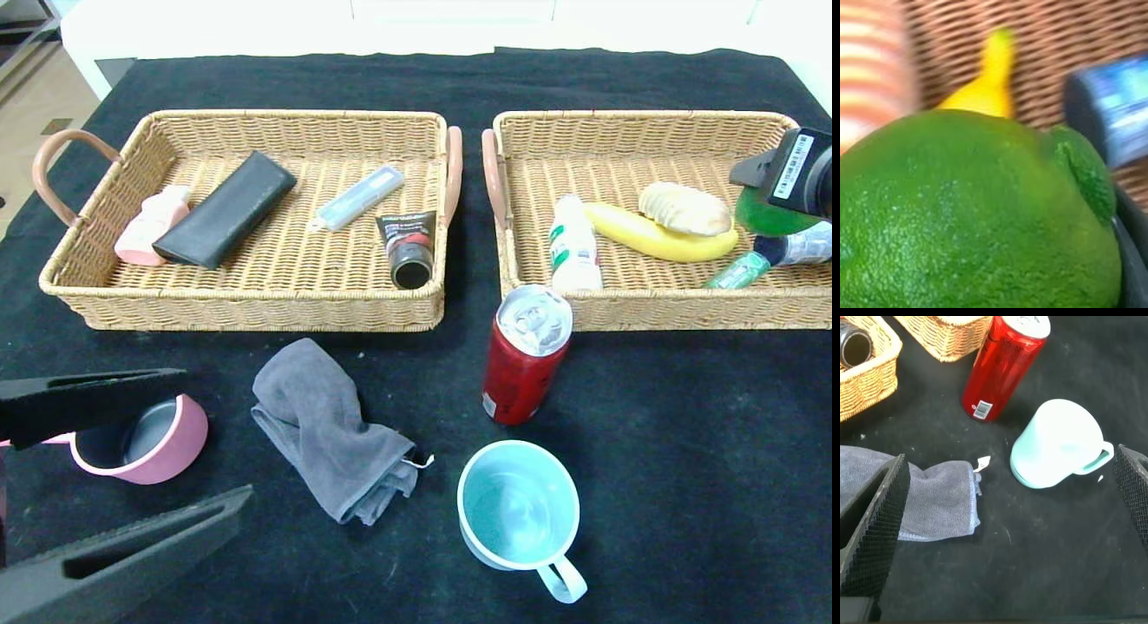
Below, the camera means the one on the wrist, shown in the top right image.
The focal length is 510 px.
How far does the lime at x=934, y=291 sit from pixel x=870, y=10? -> Somewhere around 183 mm.
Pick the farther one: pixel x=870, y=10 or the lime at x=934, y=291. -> Pixel x=870, y=10 is deeper.
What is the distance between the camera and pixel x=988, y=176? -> It's 88 mm away.
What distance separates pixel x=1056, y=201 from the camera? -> Depth: 92 mm.
